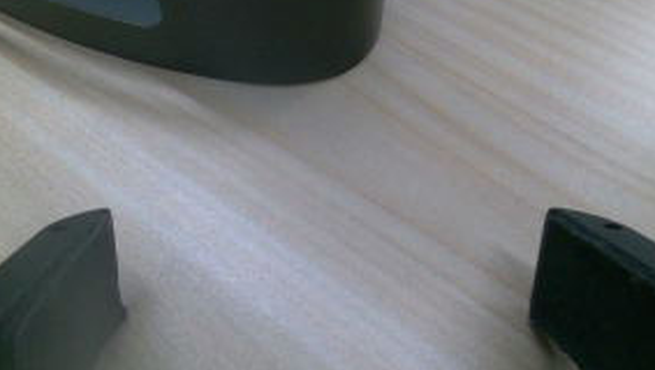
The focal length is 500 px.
1. Which one's nearer, pixel (47, 334) or pixel (253, 160)?
pixel (47, 334)
2. i need the depth for pixel (614, 91)
Answer in millimeters. Number only.
134
3. How far does pixel (93, 257) lie from the point of view of this shot, in millimeters? Number only.
75
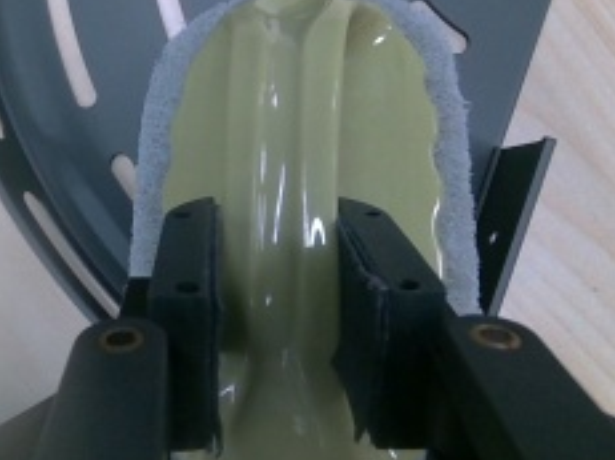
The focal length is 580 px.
4. Which one's nearer, pixel (358, 19) or pixel (3, 94)?
pixel (358, 19)
5. i need the depth for pixel (59, 67)
Answer in millimeters. Number only.
202
6. How far does pixel (126, 136) lie from the point of view of this shot, in millimeters? Number only.
206
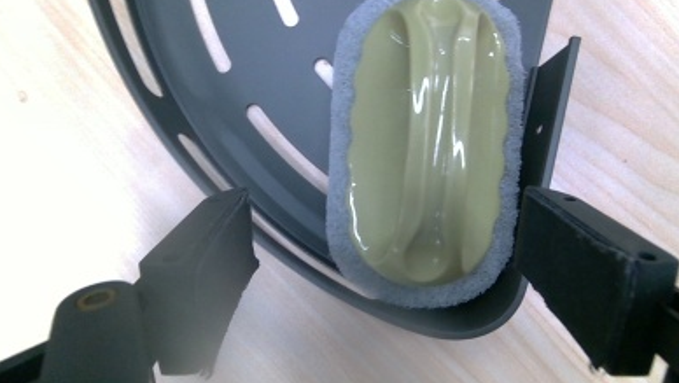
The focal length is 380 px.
7. Which one's nearer, pixel (464, 163) or pixel (643, 62)?
pixel (464, 163)
8. i need the depth for pixel (658, 174)
Answer in millimeters. Number only.
172
9. How far does pixel (254, 181) lie from the point of view of this shot, in millimeters? Number only.
190
